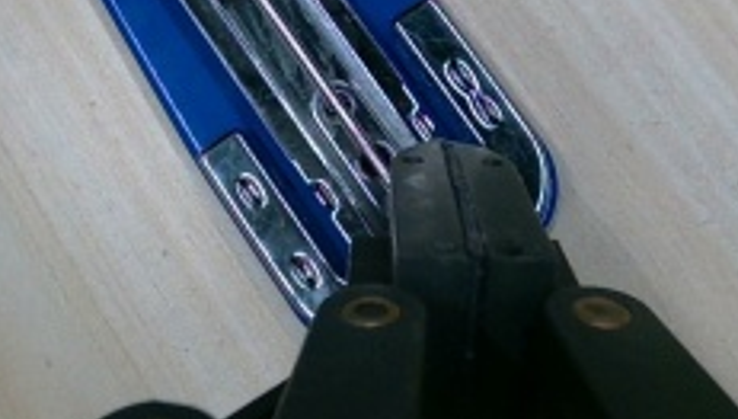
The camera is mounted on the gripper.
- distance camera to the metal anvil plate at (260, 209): 5.1 inches
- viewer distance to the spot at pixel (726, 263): 5.4 inches
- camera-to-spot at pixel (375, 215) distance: 5.0 inches
